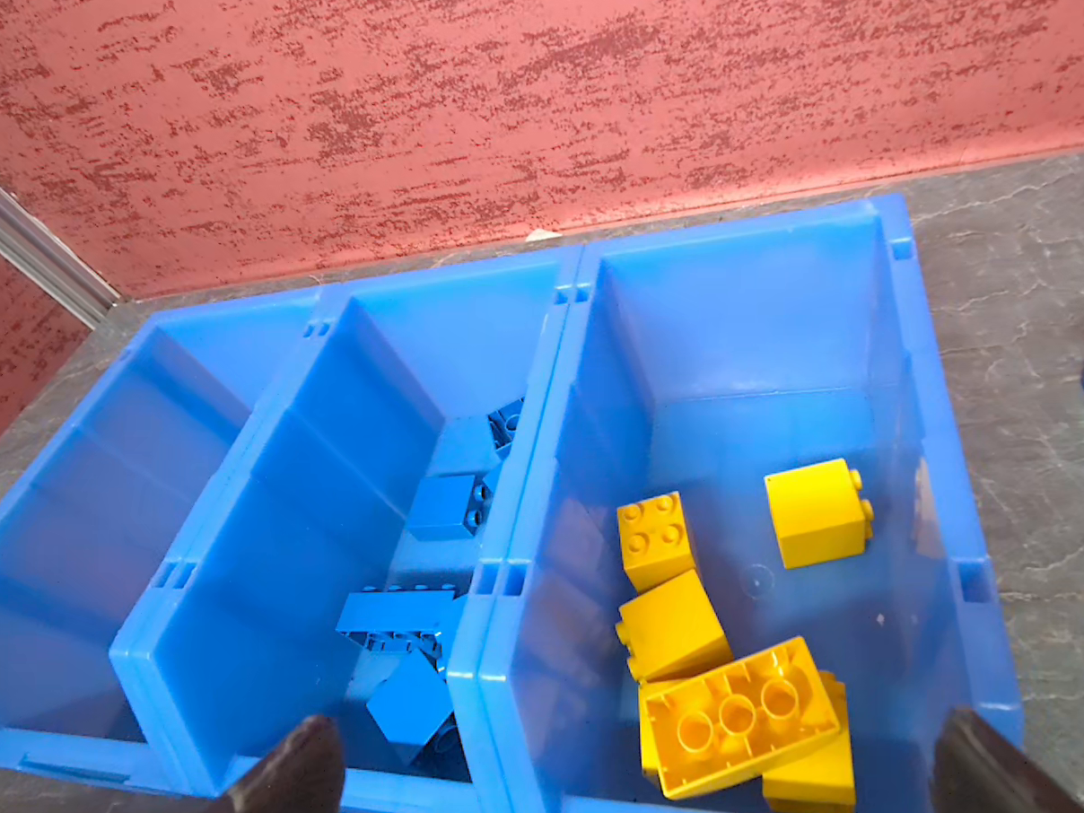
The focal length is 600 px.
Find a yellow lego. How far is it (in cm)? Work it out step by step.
Position in the image: (822, 514)
Edge pixels: (773, 523), (869, 502)
Apparent size = sqrt((869 - 773)**2 + (523 - 502)**2) = 98 px
Real size ~ 4.3 cm
Distance from the camera = focal length * real size / apparent size = 600 * 4.3 / 98 = 26.3 cm
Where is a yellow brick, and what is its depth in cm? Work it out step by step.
Position in the image: (672, 633)
Edge pixels: (628, 650), (714, 612)
Apparent size = sqrt((714 - 628)**2 + (650 - 612)**2) = 94 px
Real size ~ 4.1 cm
Distance from the camera = focal length * real size / apparent size = 600 * 4.1 / 94 = 26.2 cm
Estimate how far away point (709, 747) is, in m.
0.213
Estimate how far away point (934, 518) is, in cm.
18.7
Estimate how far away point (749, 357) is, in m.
0.330
